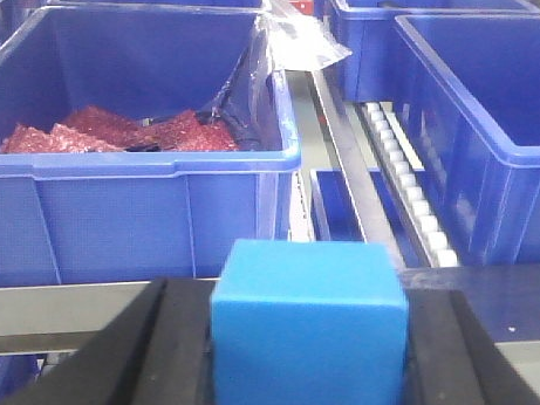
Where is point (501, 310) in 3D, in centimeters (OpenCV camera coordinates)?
(22.3, 10.4, 55.0)

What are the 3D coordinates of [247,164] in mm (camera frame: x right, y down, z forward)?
(-20, -35, 536)

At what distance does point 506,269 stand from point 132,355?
0.594 m

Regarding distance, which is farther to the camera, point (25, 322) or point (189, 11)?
point (189, 11)

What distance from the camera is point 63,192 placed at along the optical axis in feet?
1.782

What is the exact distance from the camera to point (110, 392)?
0.079 m

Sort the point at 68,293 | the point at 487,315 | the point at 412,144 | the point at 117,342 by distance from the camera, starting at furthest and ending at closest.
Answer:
the point at 412,144, the point at 68,293, the point at 487,315, the point at 117,342

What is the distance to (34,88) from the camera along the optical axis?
81.9cm

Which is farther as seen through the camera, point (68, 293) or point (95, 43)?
point (95, 43)

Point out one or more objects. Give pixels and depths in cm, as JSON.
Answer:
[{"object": "shelf", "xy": [36, 303], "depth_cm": 61.3}]

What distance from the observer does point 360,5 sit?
1.375m

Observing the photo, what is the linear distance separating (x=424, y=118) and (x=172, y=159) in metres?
0.446

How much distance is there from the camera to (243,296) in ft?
0.315

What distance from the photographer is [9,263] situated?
593mm

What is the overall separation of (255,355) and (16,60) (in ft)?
2.538

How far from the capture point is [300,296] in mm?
95

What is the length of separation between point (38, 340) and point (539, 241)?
21.98 inches

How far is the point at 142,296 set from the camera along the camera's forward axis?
11.0cm
